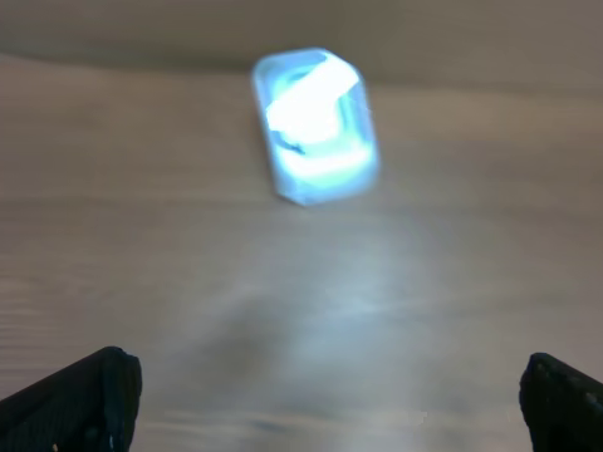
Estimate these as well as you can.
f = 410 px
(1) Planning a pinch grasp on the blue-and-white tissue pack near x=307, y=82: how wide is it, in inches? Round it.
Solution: 4
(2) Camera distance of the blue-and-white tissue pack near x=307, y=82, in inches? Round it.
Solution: 15
